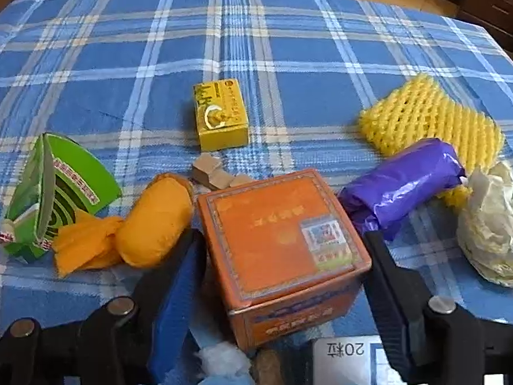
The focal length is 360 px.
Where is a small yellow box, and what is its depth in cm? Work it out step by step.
Position in the image: (221, 116)
Endpoints: (194, 119), (246, 110)
Apparent size = √((246 − 194)² + (119 − 110)²) = 53 px
Real size ≈ 2.8 cm
Distance = focal length × real size / apparent size = 360 × 2.8 / 53 = 19.0 cm
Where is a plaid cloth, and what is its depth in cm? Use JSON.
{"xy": [115, 65], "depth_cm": 23.2}
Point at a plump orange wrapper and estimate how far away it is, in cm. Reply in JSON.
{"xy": [155, 224], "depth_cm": 11.3}
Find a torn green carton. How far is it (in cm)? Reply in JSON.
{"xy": [59, 197], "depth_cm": 12.3}
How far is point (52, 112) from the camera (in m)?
0.194
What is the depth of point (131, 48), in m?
0.246
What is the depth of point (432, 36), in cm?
32.0
